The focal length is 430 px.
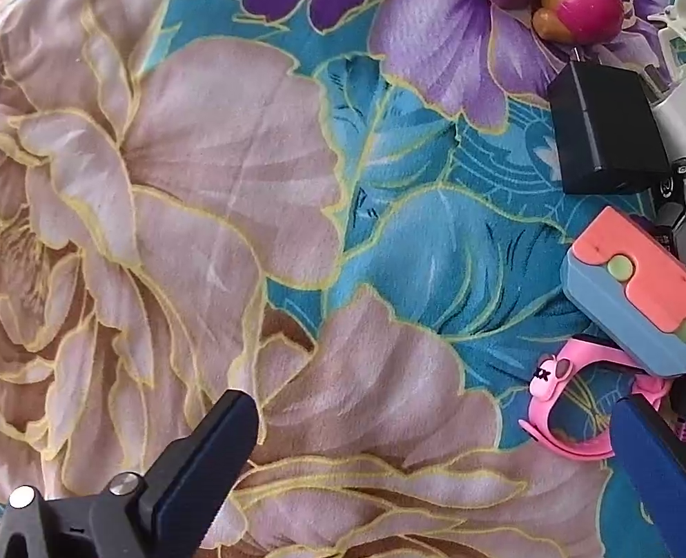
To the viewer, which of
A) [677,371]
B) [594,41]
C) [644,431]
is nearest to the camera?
[644,431]

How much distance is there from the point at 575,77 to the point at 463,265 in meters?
0.087

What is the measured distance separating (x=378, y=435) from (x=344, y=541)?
50 millimetres

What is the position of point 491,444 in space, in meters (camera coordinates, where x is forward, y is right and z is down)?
(0.149, 0.055, 0.065)

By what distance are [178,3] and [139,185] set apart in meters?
0.083

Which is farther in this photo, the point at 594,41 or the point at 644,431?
the point at 594,41

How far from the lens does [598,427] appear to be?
0.148 meters

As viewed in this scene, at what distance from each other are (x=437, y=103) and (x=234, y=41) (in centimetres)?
8.7

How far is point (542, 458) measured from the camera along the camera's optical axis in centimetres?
14.8

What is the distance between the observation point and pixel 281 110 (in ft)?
0.496

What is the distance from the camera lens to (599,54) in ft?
0.512

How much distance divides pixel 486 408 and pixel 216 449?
102 mm

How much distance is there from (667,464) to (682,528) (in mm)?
16

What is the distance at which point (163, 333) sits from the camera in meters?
0.152

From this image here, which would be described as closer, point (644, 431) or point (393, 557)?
point (644, 431)

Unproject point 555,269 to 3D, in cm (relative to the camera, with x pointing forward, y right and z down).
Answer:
(15.2, 8.4, -0.3)

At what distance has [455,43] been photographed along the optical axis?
0.154 meters

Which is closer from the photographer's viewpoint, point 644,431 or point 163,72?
point 644,431

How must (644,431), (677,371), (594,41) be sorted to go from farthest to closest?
(594,41)
(677,371)
(644,431)

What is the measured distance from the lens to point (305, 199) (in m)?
0.152

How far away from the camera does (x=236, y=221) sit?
0.150 metres

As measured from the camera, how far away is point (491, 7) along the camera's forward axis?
154 millimetres

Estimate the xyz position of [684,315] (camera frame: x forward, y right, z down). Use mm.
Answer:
(115, 120, 14)
